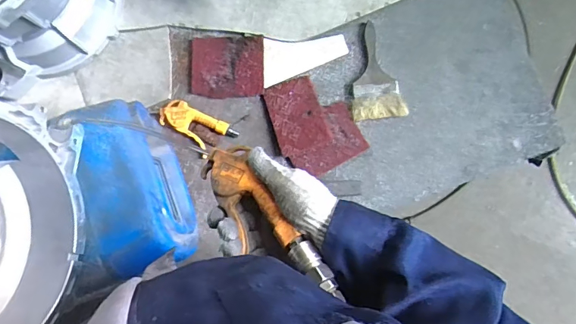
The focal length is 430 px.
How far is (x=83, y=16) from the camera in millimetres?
839

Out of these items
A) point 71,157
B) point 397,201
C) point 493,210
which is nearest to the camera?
point 71,157

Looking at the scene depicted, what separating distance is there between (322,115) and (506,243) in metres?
0.834

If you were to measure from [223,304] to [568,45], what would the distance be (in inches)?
64.48

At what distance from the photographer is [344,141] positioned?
0.878 meters

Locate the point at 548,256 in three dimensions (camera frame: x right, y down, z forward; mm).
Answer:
(799, 289, 1330)

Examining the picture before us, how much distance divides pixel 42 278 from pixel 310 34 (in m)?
0.652

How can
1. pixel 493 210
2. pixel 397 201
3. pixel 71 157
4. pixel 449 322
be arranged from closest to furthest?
pixel 449 322 → pixel 71 157 → pixel 397 201 → pixel 493 210

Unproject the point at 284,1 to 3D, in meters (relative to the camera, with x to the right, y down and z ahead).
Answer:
(-0.007, -0.335, 0.907)

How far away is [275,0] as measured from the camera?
90.7 centimetres

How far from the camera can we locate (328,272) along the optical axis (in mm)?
363

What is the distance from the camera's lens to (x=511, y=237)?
133.2cm

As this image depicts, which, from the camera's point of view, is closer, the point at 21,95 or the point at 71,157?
the point at 71,157

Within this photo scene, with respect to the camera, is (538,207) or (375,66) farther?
(538,207)

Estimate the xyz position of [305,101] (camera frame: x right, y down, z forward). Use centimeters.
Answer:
(3.6, -12.5, 88.7)

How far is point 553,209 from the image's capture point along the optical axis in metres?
1.395

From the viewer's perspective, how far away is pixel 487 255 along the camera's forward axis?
1.360 metres

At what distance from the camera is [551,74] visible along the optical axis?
4.816 feet

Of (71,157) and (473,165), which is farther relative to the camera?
(473,165)

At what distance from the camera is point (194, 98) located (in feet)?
2.953

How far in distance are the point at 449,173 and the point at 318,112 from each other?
0.979 ft

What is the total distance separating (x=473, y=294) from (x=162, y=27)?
2.639 ft

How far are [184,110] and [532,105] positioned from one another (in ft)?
2.396
